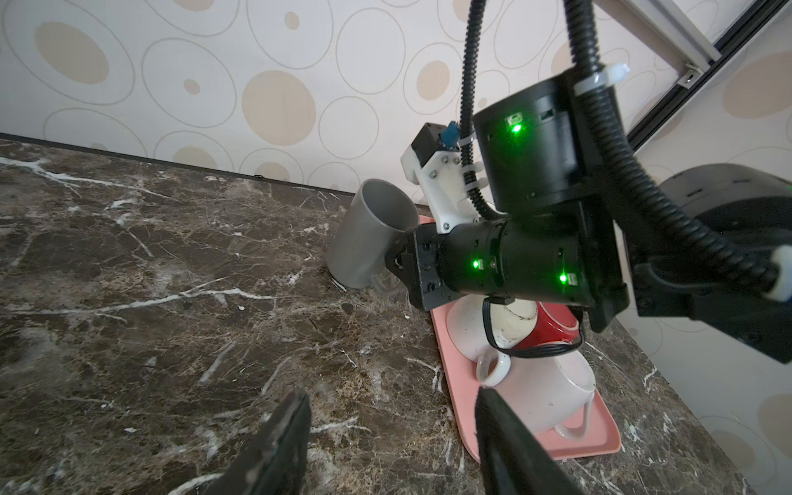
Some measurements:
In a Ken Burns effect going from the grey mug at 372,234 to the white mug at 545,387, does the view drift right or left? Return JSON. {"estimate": "right"}
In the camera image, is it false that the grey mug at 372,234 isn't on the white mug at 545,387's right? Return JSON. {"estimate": "no"}
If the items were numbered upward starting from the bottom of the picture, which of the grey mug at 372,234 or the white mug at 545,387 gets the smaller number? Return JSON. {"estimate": "the white mug"}
